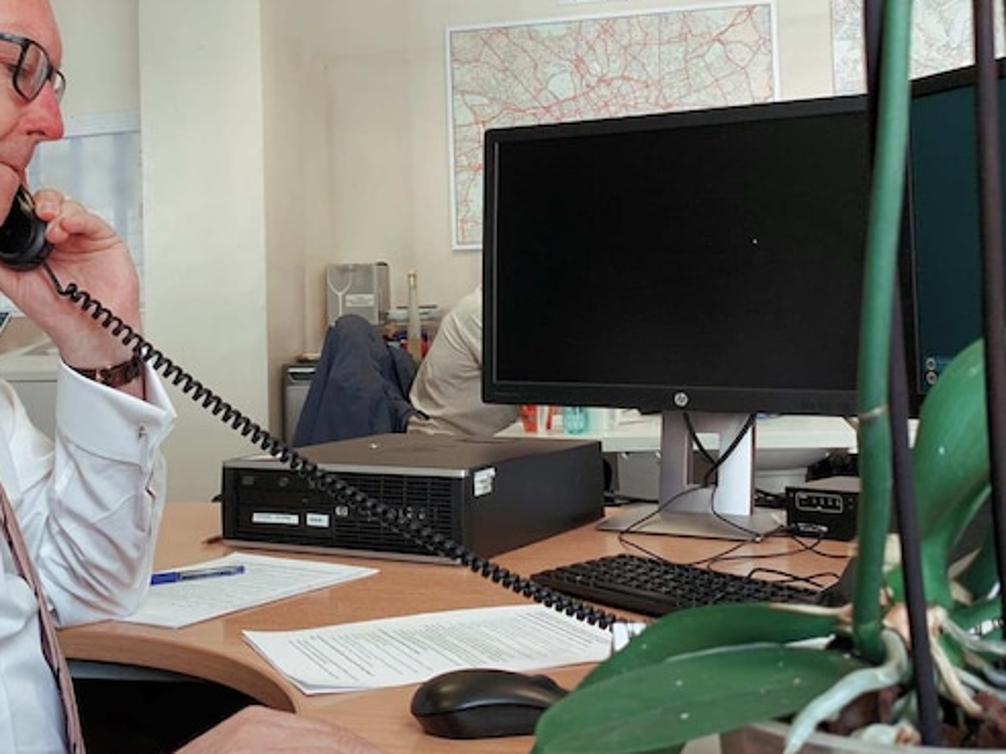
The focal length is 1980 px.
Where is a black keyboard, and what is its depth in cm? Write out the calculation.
Pixel: (665, 585)
Edge pixels: (532, 577), (820, 593)
Apparent size = √((820 - 532)² + (593 - 577)²) = 288 px
True size ≈ 25.4 cm
Depth = focal length × true size / apparent size = 1980 × 25.4 / 288 = 174.6 cm
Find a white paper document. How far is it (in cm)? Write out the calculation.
Pixel: (428, 644)
Edge pixels: (264, 656), (608, 632)
Apparent size = √((608 - 264)² + (656 - 632)²) = 345 px
True size ≈ 28.0 cm
Depth = focal length × true size / apparent size = 1980 × 28.0 / 345 = 160.7 cm
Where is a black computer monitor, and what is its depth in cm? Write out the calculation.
Pixel: (679, 274)
Edge pixels: (483, 303), (863, 242)
Apparent size = √((863 - 483)² + (303 - 242)²) = 385 px
True size ≈ 39.6 cm
Depth = focal length × true size / apparent size = 1980 × 39.6 / 385 = 203.7 cm
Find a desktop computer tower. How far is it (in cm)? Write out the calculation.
Pixel: (422, 487)
Edge pixels: (221, 503), (602, 483)
Apparent size = √((602 - 221)² + (503 - 483)²) = 382 px
True size ≈ 40.0 cm
Depth = focal length × true size / apparent size = 1980 × 40.0 / 382 = 207.3 cm
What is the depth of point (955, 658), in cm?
90.1
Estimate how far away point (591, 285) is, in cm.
209.5
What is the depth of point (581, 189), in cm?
210.0
